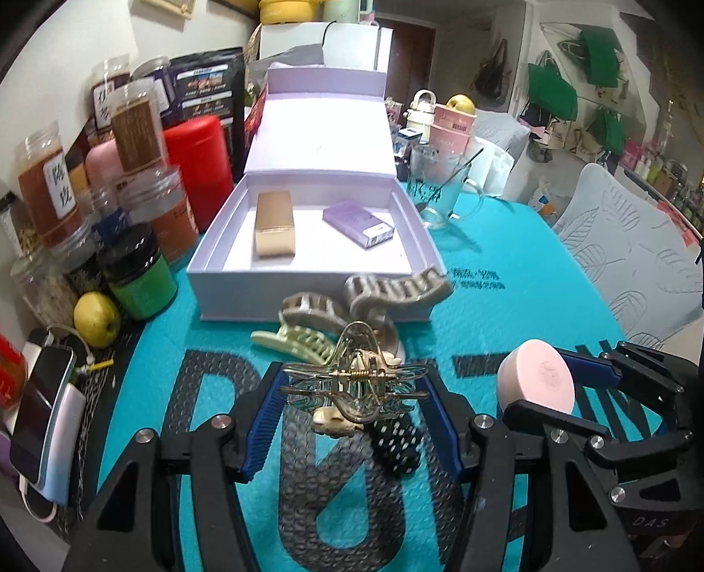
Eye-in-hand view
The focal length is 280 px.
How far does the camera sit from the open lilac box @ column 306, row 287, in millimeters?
215 mm.
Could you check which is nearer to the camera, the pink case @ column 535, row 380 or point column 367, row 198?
the pink case @ column 535, row 380
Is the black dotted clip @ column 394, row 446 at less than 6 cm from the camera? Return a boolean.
False
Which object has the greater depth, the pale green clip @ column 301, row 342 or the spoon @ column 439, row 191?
That's the spoon.
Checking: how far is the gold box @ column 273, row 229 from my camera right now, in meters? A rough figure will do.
Roughly 0.28 m from the viewpoint.
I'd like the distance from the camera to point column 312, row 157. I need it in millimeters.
The depth is 368 mm.
